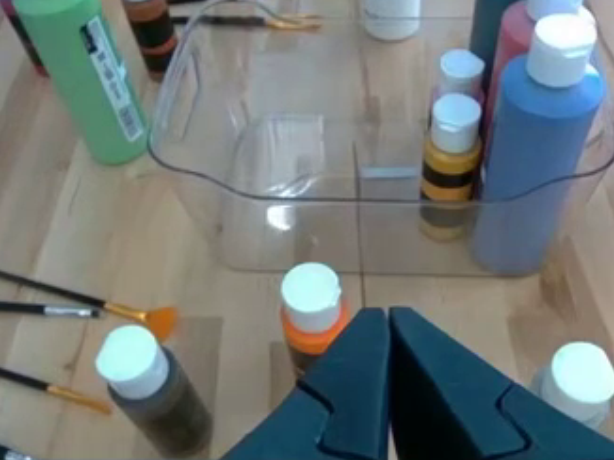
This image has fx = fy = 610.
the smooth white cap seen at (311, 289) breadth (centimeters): 2.7
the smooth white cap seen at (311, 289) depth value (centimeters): 27.8
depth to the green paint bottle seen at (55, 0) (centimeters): 36.6
